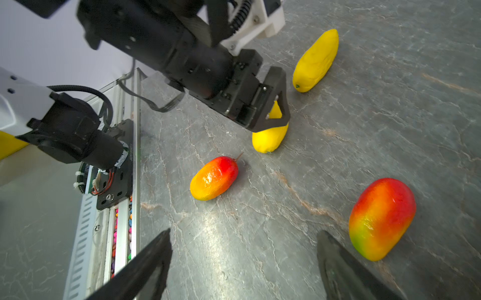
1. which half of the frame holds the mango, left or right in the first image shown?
right
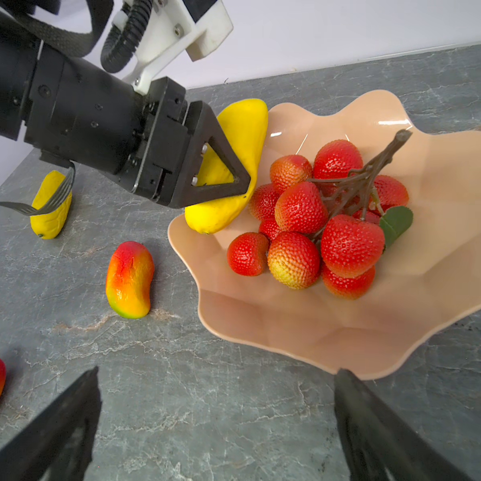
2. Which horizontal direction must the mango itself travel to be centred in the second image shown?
right
